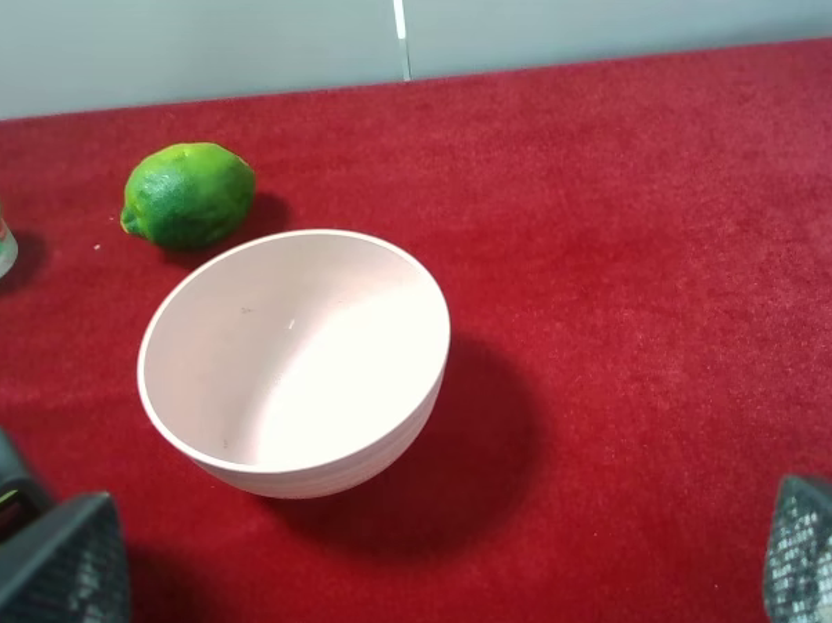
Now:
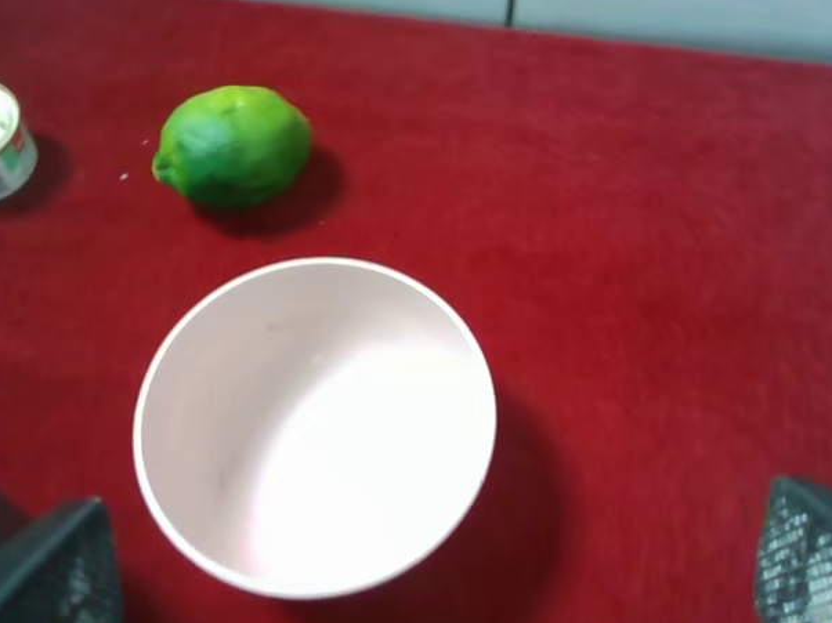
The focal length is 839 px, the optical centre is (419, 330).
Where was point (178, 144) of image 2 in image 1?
[140, 193]
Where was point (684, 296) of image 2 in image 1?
[597, 232]
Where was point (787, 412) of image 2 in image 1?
[706, 296]
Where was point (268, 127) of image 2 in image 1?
[215, 166]
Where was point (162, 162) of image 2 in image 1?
[128, 215]
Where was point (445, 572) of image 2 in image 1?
[438, 480]
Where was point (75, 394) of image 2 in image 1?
[79, 415]
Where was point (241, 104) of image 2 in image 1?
[188, 152]
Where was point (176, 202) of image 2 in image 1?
[145, 256]
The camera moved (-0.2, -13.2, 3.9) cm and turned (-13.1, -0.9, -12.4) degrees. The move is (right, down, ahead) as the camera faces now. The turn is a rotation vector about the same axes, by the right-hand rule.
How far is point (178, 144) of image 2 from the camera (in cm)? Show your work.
In image 1: (140, 193)
Lens distortion: small
Without the rotation = (140, 193) rotated by (13.1, 0.9, 12.4) degrees = (194, -74)
Disparity in y = -74 - 144 = -218 px
Pixels from centre = -74 - 330 = -404 px
Depth = (focal length * move down - pixels from centre * move ahead) / disparity = (839 * (-13.2) - (-404) * 3.9) / (-218) = (-11074.8 - (-1575.6)) / (-218) = -9499.2 / (-218) = 43.6 cm
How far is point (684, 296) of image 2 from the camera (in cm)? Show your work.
In image 1: (597, 232)
Lens distortion: small
Without the rotation = (597, 232) rotated by (13.1, 0.9, 12.4) degrees = (659, 75)
Disparity in y = 75 - 296 = -221 px
Pixels from centre = 75 - 330 = -255 px
Depth = (focal length * move down - pixels from centre * move ahead) / disparity = (839 * (-13.2) - (-255) * 3.9) / (-221) = (-11074.8 - (-994.5)) / (-221) = -10080.3 / (-221) = 45.6 cm
